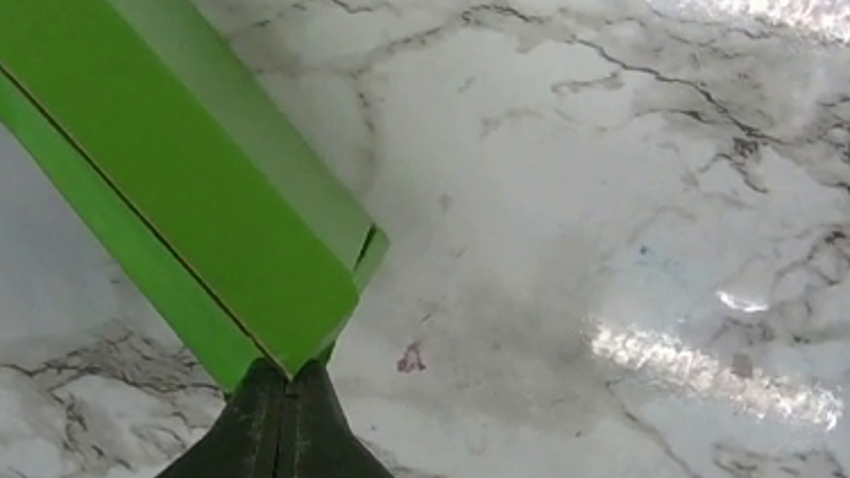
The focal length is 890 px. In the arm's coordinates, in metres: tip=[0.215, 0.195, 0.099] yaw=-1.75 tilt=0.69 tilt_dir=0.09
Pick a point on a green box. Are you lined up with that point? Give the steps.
Green box: at (130, 100)
Spot straight below the gripper: (373, 271)
Gap right in the picture ≈ -0.023 m
Gap up in the picture ≈ 0.047 m
Picture right, in the arm's axes = (cos(yaw), sin(yaw)) = (cos(-1.75), sin(-1.75)) = (-0.178, -0.984)
Picture up, in the arm's axes = (-sin(yaw), cos(yaw)) = (0.984, -0.178)
Move = gap right · picture right + gap up · picture up = -0.023 · (-0.178, -0.984) + 0.047 · (0.984, -0.178) = (0.050, 0.014) m
Goal = tip + move = (0.215, 0.195) + (0.050, 0.014) = (0.265, 0.209) m
Distance to move = √(0.050² + 0.014²) = 0.052 m
Lined up (within 0.02 m)? 0.052 ≥ 0.02, so no
